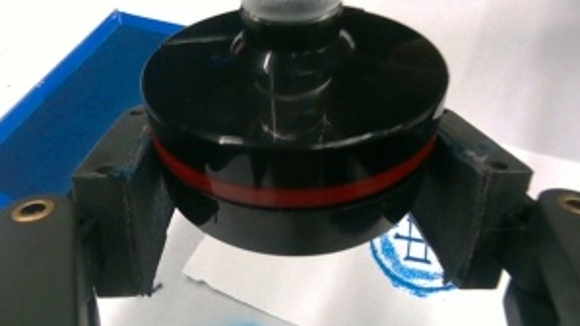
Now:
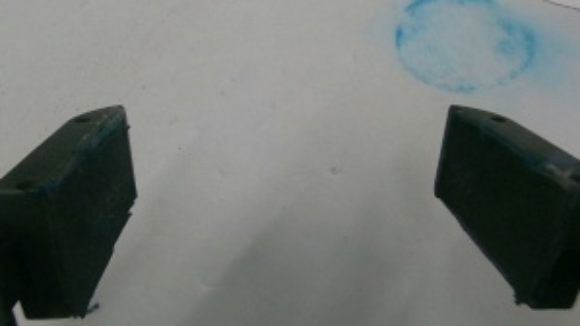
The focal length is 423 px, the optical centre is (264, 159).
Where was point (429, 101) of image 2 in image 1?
out of view
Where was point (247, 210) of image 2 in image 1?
out of view
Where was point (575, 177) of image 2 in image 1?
on the gripper
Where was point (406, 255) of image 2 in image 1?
out of view
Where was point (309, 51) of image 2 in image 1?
out of view
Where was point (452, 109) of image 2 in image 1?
out of view
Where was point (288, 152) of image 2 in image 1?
out of view
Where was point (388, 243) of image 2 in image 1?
out of view
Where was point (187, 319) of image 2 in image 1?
out of view
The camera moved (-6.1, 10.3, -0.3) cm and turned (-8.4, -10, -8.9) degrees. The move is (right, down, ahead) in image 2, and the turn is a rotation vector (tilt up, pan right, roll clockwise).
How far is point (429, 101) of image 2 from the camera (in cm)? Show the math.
In image 1: out of view, so can't triangulate
Estimated depth ~ 13.9 cm
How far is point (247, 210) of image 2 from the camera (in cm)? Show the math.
In image 1: out of view, so can't triangulate
Estimated depth ~ 13.1 cm
